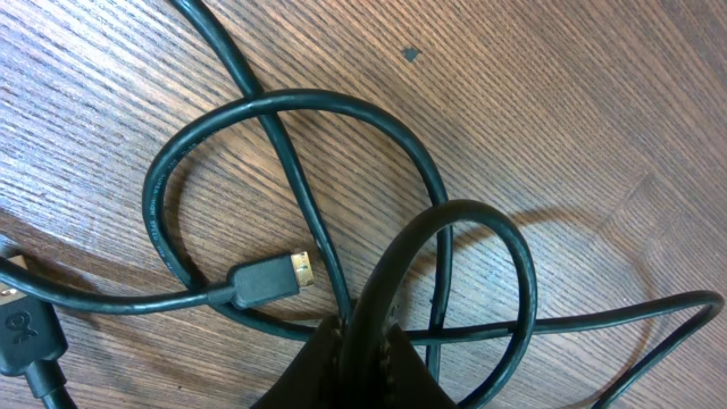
Horizontally in the frame, is the flat plug at x=33, y=369 to the right or left of the hand? -> Left.
Tell me if the fingertips are on the left or right side of the small pale logo at x=19, y=326 as seen in the image. -> Right.
which way vertically in the image should the gripper go to back away from the flat plug at x=33, y=369, down or up? -> Up.
